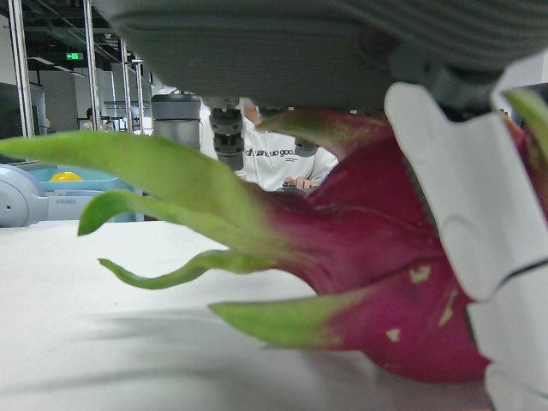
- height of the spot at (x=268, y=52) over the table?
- ~11.6 cm.
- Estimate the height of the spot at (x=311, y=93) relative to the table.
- ~10.9 cm.
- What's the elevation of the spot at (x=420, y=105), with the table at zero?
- ~10.4 cm.
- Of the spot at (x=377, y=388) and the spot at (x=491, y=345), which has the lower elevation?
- The spot at (x=377, y=388).
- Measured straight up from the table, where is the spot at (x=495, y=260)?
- ~7.8 cm.
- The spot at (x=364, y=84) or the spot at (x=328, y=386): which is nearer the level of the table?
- The spot at (x=328, y=386).
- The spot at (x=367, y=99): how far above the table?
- ~10.8 cm.
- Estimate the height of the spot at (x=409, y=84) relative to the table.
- ~10.9 cm.
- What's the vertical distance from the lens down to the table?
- ~10.0 cm.
